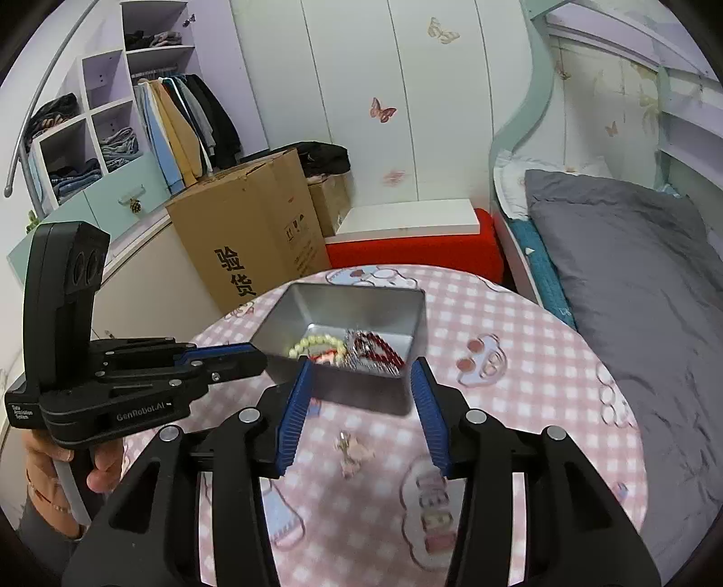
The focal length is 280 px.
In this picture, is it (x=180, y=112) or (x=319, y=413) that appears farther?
(x=180, y=112)

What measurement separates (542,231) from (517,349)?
2.535ft

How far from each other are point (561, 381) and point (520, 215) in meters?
0.959

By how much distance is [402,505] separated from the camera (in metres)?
0.161

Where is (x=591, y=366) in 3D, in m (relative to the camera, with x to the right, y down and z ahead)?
(0.230, 0.072, 0.201)

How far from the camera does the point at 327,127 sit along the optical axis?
1.183 m

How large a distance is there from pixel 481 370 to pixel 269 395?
209 millimetres

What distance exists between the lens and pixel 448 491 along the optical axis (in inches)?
6.34

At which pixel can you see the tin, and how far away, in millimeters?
(362, 398), 217 millimeters

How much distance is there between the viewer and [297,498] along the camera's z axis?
0.176 metres

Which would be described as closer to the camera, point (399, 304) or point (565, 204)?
point (399, 304)

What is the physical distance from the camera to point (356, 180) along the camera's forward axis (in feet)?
4.425

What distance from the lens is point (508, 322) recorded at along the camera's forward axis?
0.899 feet

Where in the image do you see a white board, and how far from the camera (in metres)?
(413, 217), 1.210 metres

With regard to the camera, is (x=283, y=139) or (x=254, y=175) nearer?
(x=254, y=175)

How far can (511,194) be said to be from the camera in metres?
1.011

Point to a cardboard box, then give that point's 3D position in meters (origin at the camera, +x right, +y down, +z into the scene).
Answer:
(253,235), at (-0.332, -0.184, 0.814)

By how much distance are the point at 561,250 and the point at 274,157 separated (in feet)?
3.121

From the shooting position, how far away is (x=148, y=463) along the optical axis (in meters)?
0.048

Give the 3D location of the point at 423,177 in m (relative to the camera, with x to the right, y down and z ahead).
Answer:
(0.311, -0.577, 1.271)
